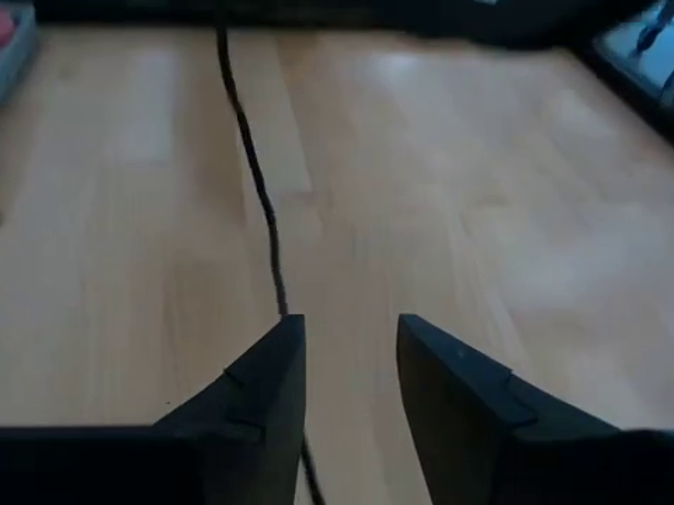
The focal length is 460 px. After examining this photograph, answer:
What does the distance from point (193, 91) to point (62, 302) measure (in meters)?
0.20

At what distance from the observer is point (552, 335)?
242mm

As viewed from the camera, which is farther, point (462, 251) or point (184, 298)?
point (462, 251)

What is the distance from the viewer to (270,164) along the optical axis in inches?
11.91

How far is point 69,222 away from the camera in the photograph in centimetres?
24.6

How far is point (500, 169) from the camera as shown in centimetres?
33.4

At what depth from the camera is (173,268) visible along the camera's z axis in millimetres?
235

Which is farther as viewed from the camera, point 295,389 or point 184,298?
point 184,298

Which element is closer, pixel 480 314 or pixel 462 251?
pixel 480 314

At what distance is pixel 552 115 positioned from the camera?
0.40m

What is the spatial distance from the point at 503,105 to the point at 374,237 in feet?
0.68

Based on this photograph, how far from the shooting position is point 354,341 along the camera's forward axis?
0.22 m

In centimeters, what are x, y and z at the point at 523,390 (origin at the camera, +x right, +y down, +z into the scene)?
(2.8, 2.1, 7.0)

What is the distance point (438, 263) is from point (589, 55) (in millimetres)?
343

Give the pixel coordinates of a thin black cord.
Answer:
(268,212)

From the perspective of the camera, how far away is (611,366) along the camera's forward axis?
0.23 meters

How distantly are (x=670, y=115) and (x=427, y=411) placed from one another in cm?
41.8

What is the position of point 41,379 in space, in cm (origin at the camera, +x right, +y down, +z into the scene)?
(-12.6, 5.4, 18.7)
